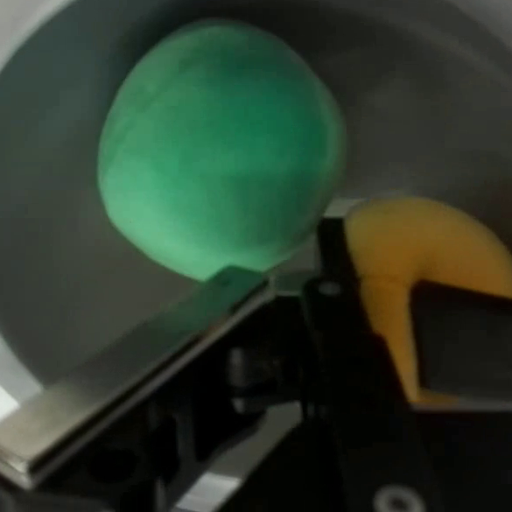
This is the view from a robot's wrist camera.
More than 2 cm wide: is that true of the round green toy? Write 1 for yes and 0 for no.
1
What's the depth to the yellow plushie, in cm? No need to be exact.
13
